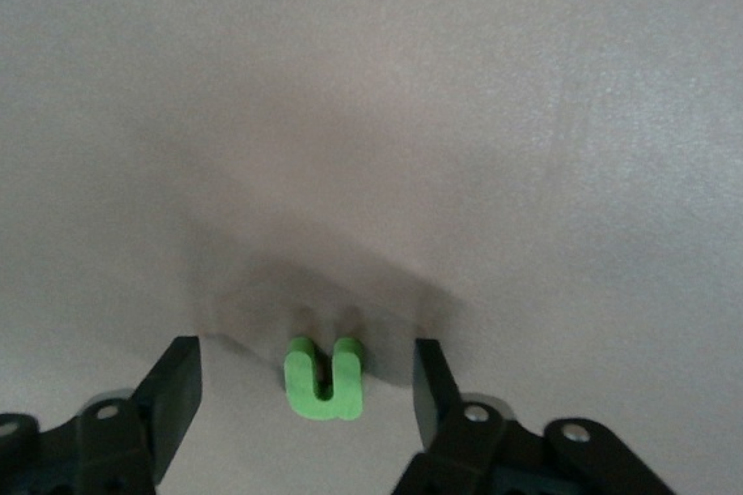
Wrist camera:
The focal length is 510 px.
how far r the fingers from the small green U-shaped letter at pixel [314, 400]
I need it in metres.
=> 0.012
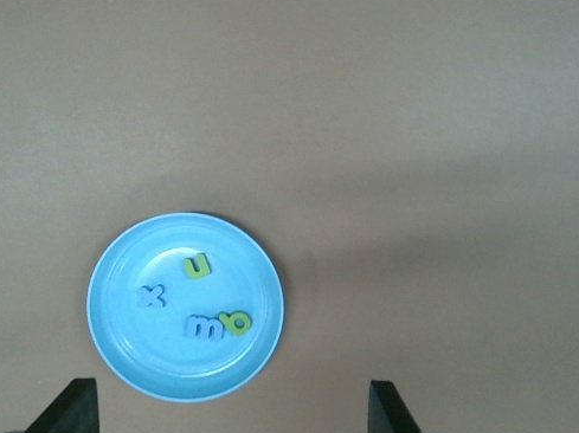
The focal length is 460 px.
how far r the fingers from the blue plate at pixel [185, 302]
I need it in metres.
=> 0.333
